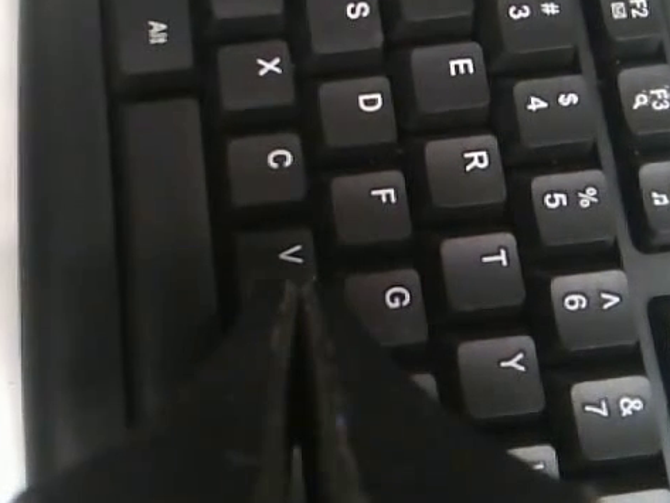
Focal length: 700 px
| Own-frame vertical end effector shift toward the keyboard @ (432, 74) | up |
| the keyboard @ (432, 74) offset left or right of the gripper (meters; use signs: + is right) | 0.027 |
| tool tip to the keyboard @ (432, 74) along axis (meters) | 0.036 |
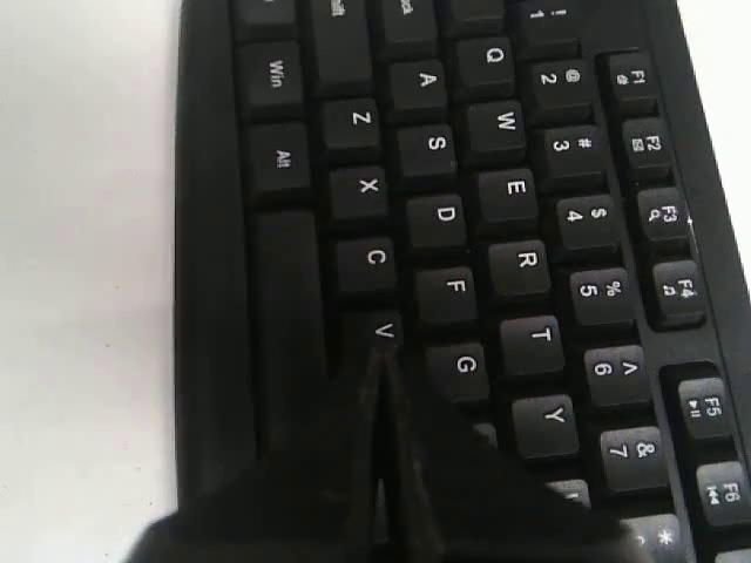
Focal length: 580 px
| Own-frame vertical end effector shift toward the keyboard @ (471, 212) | up |
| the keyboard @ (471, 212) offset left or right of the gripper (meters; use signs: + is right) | 0.024 |
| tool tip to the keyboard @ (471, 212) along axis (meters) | 0.043 |
